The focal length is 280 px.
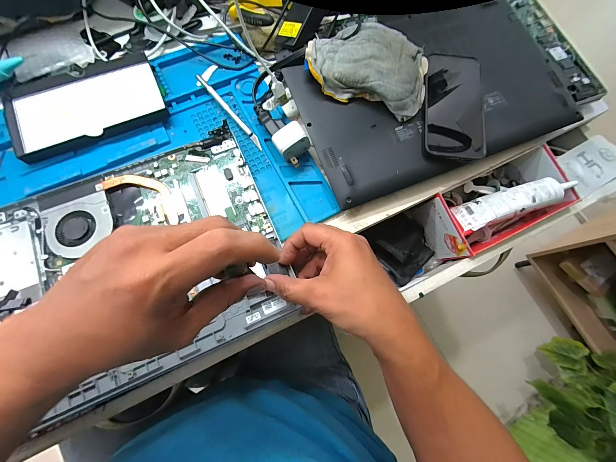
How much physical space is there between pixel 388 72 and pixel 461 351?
3.495ft

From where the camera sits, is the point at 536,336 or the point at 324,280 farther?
the point at 536,336

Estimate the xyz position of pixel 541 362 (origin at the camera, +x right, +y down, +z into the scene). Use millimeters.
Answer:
(844, 474, 1002)

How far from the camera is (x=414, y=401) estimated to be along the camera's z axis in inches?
9.69

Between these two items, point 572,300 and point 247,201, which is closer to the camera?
point 247,201

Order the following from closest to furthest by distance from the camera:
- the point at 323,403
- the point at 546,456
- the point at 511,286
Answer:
the point at 323,403, the point at 546,456, the point at 511,286

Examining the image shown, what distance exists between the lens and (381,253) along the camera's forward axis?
0.402 metres

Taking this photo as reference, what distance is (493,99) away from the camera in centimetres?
37.1

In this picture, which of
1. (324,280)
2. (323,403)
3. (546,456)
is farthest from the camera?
(546,456)

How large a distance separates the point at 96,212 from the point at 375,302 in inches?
12.43

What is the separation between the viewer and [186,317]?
183mm

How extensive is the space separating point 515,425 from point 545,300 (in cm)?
45.6

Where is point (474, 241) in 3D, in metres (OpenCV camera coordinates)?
(0.238, 0.016, 0.397)

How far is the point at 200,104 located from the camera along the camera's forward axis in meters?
0.383

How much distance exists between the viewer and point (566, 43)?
43.1 centimetres

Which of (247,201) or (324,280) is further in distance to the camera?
(247,201)

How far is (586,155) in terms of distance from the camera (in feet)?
1.403

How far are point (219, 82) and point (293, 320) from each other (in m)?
0.340

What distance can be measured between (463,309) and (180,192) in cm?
118.2

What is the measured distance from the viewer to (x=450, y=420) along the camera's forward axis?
240 mm

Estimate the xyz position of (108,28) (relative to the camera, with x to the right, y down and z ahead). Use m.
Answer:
(-0.303, -0.309, 0.423)

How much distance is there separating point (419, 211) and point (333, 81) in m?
0.236

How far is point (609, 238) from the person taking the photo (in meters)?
0.786
